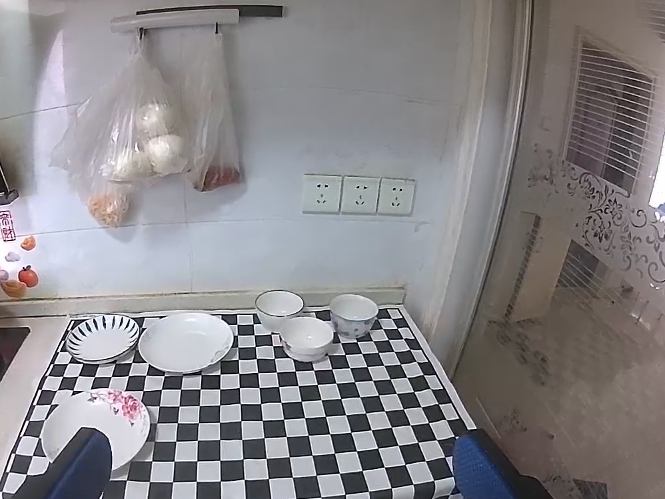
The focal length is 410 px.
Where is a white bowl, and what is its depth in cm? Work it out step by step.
Position in the image: (304, 337)
Opposite edges: (281, 339), (332, 339)
Apparent size = 332 - 281 = 51 px
Actual size ≈ 9.4 cm
Depth = focal length · actual size / apparent size = 410 · 9.4 / 51 = 75.6 cm
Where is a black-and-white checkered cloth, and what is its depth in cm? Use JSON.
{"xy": [275, 470], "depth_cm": 52.8}
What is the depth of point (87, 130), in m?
0.588
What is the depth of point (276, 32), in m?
0.577
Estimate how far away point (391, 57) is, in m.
0.616
